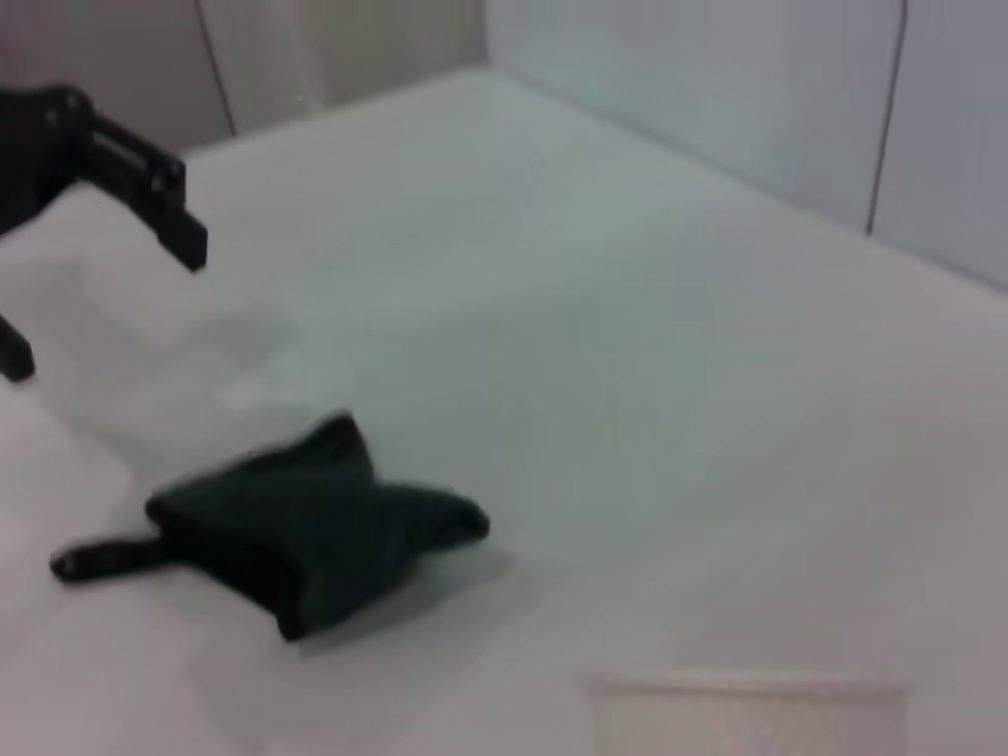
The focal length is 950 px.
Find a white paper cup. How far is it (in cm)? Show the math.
Position in the image: (698, 712)
Edges: (592, 714), (904, 714)
Span in pixels = 904 - 592 = 312 px
Actual span ≈ 9.4 cm
Distance from the camera = focal length * actual span / span in pixels = 950 * 9.4 / 312 = 28.6 cm
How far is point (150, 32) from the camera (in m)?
1.553
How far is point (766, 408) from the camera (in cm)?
41.4
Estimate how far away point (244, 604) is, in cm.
34.8
